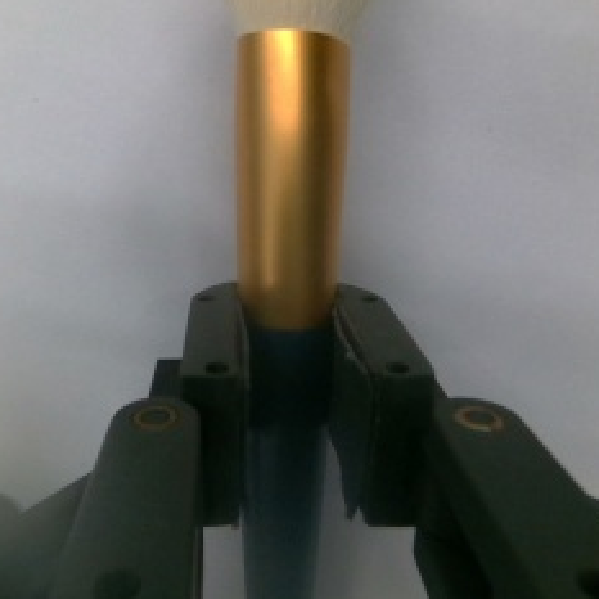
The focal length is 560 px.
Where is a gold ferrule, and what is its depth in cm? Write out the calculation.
Position in the image: (291, 60)
Endpoints: (293, 32), (293, 327)
Apparent span = 327 − 32 = 295 px
Physical span ≈ 3.9 cm
Depth = focal length × physical span / apparent span = 560 × 3.9 / 295 = 7.4 cm
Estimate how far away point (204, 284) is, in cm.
11.8
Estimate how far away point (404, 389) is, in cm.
6.7
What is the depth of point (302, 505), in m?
0.085
